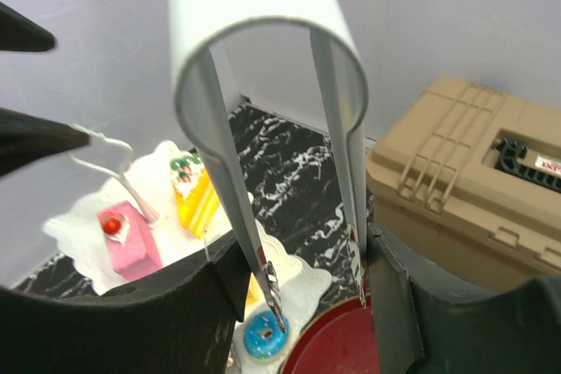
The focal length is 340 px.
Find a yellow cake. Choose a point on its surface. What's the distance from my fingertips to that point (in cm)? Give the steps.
Where the fingertips would meet: at (308, 230), depth: about 14.9 cm
Yellow cake: at (195, 194), depth: about 30.5 cm
Ahead = object depth - fingertip depth = 30.5 - 14.9 = 15.6 cm
Right of the fingertips: about -11.0 cm
Down from the fingertips: about -1.3 cm
Distance = sqrt(ahead^2 + right^2 + down^2) = sqrt(15.6^2 + (-11.0)^2 + (-1.3)^2) = 19.1 cm
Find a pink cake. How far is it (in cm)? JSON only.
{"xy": [129, 237], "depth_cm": 27.9}
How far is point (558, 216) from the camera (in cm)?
34.7
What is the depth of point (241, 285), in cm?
12.2
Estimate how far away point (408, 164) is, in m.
0.412
